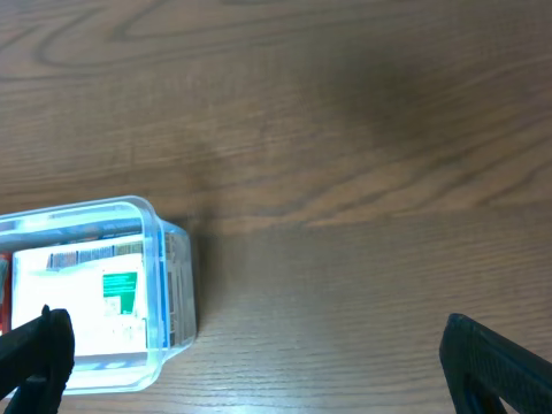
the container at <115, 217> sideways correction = left: 11.3 centimeters
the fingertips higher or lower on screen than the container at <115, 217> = lower
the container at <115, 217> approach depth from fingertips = 19.2 centimeters
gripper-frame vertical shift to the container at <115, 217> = down: 6.0 centimeters
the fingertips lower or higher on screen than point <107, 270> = lower
